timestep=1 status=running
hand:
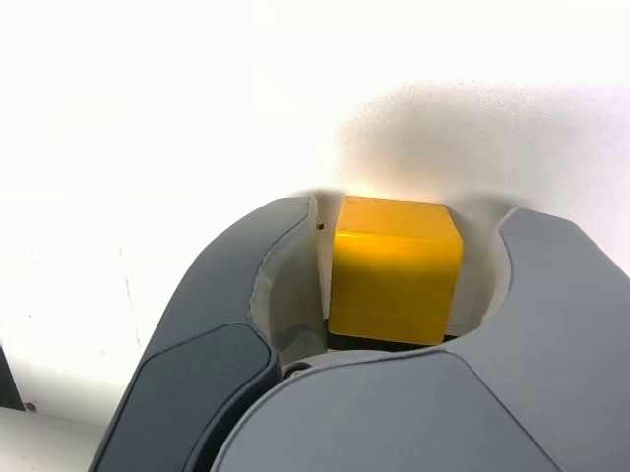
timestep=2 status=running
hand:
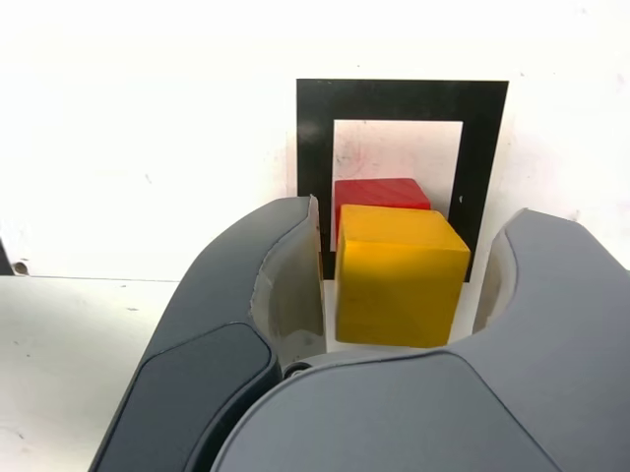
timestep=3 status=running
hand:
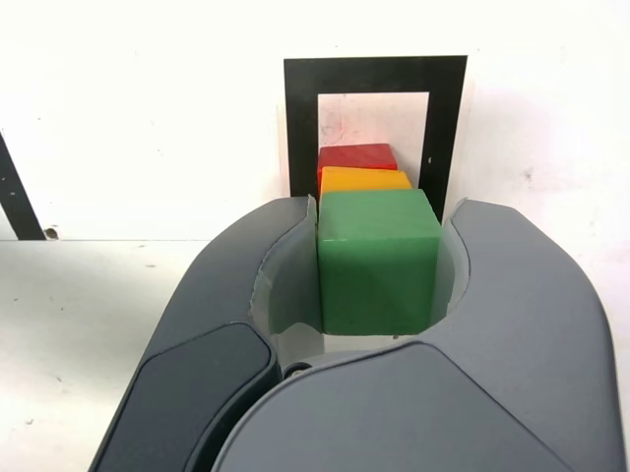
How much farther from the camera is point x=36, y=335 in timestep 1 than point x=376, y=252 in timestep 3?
10.8 centimeters.

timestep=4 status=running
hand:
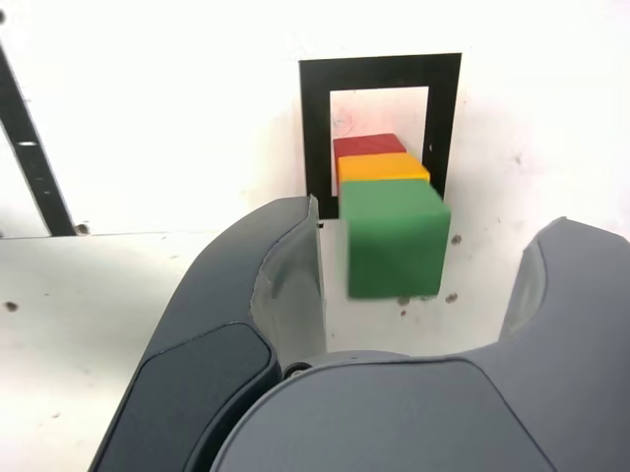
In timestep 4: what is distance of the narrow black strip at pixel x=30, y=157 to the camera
Approximately 25.1 centimeters.

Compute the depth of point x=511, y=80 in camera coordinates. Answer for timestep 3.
Approximately 20.6 centimeters.

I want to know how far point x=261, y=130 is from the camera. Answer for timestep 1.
Approximately 15.2 centimeters.

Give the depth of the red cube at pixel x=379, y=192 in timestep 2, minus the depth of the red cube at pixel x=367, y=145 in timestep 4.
-5.8 centimeters.

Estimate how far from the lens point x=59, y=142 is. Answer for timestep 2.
Approximately 19.3 centimeters.

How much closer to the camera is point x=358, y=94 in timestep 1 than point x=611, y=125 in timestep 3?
7.5 centimeters.

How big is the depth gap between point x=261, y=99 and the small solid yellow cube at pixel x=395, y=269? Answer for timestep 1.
Approximately 3.0 centimeters.

